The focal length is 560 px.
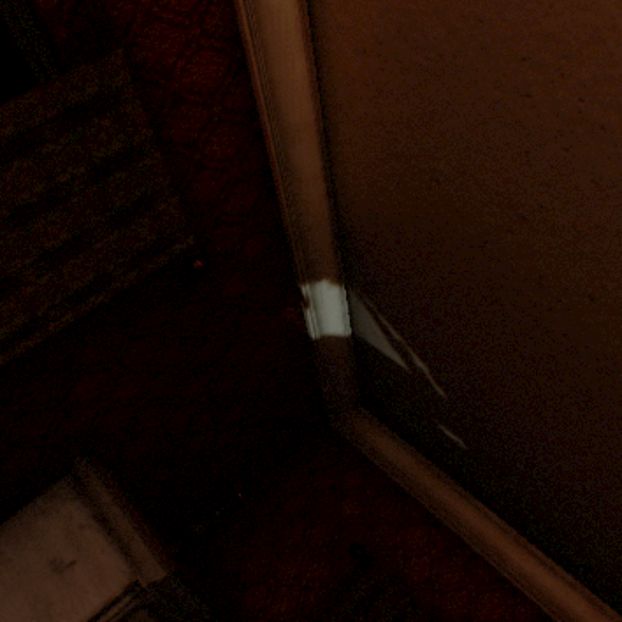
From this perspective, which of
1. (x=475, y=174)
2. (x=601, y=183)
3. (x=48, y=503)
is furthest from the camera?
(x=48, y=503)

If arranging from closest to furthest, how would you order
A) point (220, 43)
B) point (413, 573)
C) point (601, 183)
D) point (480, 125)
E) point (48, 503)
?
1. point (601, 183)
2. point (480, 125)
3. point (220, 43)
4. point (48, 503)
5. point (413, 573)

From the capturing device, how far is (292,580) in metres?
3.21

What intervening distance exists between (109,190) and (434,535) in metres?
2.64

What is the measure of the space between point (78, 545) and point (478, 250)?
1957 mm

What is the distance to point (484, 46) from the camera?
164 cm

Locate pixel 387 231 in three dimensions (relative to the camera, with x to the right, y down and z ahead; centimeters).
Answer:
(33, -33, 248)

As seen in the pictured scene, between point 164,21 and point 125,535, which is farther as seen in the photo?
point 125,535

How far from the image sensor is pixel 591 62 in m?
1.44

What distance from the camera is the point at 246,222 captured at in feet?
8.25

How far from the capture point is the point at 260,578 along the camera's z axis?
324 cm

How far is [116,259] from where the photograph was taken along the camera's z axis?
2.02m

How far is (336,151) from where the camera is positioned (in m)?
2.45

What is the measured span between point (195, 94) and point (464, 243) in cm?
111

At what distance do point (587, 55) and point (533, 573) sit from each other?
8.71 feet

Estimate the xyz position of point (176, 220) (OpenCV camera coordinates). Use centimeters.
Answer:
(-50, -32, 212)

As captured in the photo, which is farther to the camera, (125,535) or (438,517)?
(438,517)

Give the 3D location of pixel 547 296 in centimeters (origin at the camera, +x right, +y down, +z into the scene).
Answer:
(81, -4, 197)

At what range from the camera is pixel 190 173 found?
2.20m

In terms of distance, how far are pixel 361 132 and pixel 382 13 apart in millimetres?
467

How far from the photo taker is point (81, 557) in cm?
215

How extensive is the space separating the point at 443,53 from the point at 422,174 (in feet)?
1.47

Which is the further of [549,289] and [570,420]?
[570,420]
